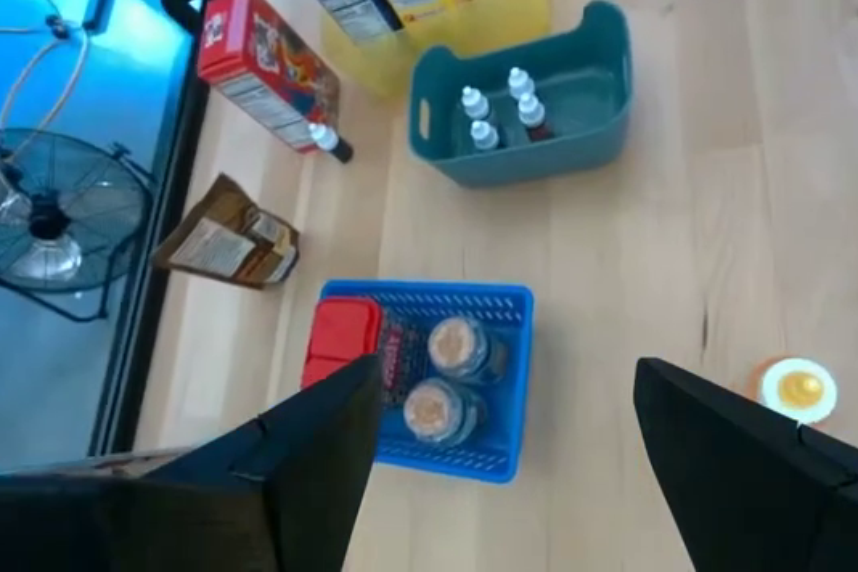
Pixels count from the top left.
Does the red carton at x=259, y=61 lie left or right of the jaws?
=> Looks like left.
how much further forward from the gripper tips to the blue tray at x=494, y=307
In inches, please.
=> 8.4in.
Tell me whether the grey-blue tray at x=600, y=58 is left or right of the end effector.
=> Pretty sure it's right.
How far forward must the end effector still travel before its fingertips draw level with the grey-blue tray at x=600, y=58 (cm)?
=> About 32.3cm.
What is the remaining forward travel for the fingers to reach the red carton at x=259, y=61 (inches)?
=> I'd say 13.0in.
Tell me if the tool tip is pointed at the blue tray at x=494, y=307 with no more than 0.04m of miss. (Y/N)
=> N.
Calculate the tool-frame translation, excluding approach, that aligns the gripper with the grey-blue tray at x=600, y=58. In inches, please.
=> Shift 3.7in to the right and 3.3in up.
